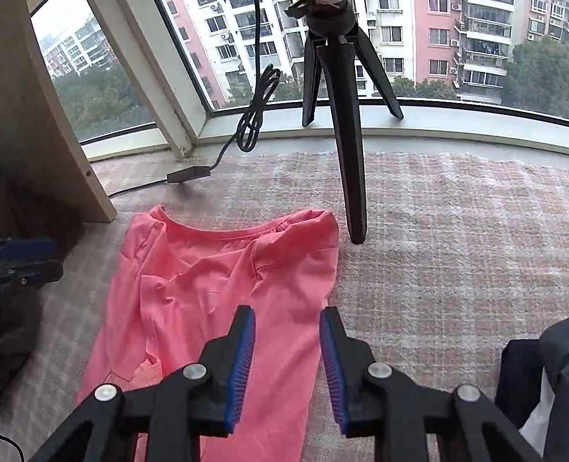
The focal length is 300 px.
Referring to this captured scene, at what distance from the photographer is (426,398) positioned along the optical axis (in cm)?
6.8

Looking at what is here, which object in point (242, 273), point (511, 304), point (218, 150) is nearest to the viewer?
point (511, 304)

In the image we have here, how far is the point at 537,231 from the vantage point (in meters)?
0.22

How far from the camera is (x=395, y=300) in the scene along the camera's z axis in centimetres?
23.0

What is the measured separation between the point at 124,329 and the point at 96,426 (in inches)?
9.97

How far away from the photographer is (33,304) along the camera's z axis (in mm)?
330

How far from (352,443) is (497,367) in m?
0.12

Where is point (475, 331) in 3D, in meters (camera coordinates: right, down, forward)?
(0.151, 0.079, 0.194)

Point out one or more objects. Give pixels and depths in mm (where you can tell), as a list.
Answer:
- checkered cloth (480, 227): 243 mm
- tripod (346, 115)

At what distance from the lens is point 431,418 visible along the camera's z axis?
0.205 ft

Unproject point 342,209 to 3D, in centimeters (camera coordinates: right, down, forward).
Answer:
(5.9, -2.2, 29.9)

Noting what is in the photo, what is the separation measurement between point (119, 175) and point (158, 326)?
0.996 feet

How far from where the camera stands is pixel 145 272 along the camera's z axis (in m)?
0.30

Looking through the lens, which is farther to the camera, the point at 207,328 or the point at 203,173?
the point at 203,173

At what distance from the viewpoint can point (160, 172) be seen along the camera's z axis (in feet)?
1.36

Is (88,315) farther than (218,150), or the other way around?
(218,150)

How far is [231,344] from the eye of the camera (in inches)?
3.81

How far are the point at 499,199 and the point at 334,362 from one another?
0.27 meters
